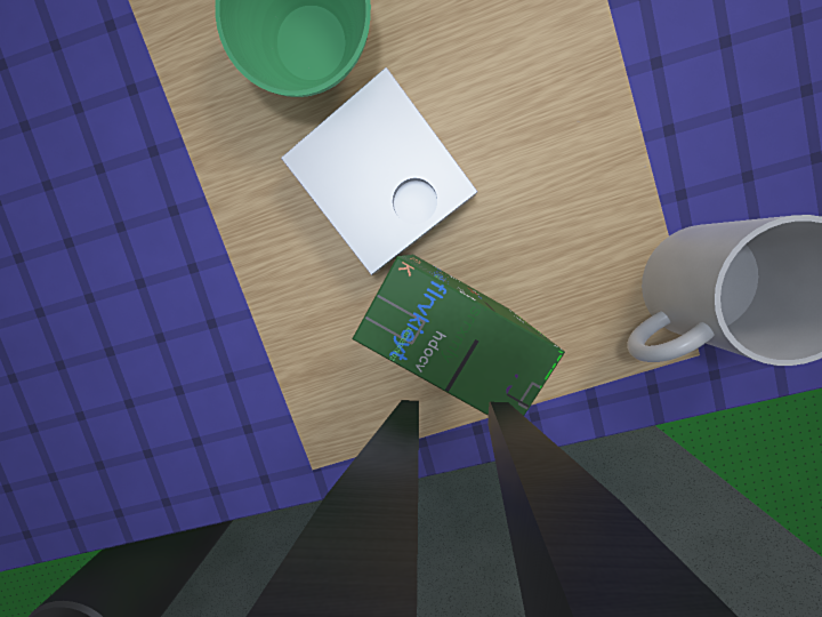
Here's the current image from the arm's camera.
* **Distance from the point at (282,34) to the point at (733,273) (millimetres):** 350
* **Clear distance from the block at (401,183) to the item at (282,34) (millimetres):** 11
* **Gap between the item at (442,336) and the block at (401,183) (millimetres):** 6
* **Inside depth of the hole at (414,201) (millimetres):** 11
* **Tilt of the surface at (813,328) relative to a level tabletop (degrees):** 90
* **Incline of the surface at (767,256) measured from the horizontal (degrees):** 90
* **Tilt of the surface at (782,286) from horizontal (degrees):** 90
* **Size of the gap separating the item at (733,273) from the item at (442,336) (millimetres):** 73
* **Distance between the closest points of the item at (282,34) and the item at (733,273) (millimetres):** 230
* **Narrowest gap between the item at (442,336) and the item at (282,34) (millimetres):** 110
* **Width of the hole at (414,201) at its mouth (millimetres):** 30
